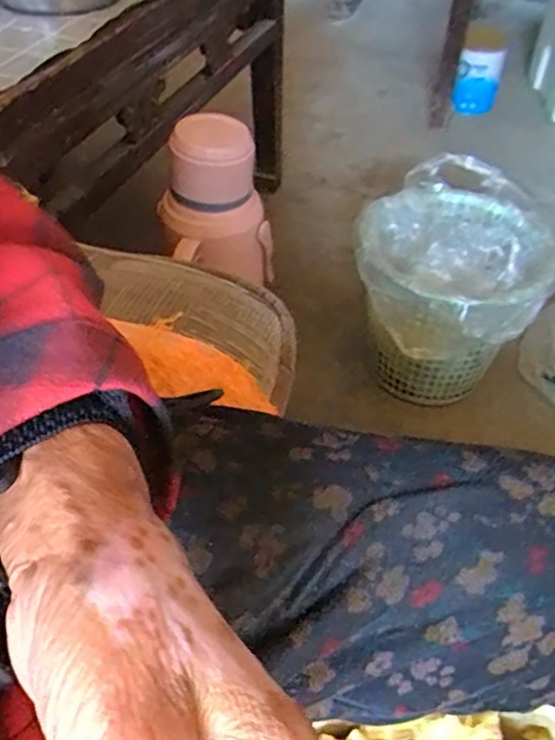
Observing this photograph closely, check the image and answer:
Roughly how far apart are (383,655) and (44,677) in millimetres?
171

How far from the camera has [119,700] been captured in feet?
0.45

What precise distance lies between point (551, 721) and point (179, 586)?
0.933 feet

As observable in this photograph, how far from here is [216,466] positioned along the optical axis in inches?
11.64

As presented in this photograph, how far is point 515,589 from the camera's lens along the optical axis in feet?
0.90

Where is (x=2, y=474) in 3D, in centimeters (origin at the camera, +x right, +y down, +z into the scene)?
(-7.9, 3.0, 18.4)

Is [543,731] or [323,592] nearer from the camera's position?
[323,592]

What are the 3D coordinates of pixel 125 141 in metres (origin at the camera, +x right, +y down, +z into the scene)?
(-0.184, -0.277, 0.785)

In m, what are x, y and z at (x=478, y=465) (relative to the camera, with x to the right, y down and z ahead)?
(0.094, 0.045, 0.302)

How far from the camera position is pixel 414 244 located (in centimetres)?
91.3

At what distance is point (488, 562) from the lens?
274mm

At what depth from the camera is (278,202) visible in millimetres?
1385

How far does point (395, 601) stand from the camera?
0.886 ft

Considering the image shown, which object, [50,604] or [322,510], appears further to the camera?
[322,510]

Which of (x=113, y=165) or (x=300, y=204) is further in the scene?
(x=300, y=204)

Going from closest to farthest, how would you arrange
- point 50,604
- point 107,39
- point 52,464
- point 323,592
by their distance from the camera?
point 50,604 → point 52,464 → point 323,592 → point 107,39

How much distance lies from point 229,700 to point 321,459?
158 mm

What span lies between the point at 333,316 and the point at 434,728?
0.81m

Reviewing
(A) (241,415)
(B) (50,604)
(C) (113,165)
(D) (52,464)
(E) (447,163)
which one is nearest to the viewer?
(B) (50,604)

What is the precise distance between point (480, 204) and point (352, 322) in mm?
282

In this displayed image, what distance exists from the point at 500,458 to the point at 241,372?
0.631 ft

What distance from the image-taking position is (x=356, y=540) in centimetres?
27.9

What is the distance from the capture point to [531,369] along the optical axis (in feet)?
3.21
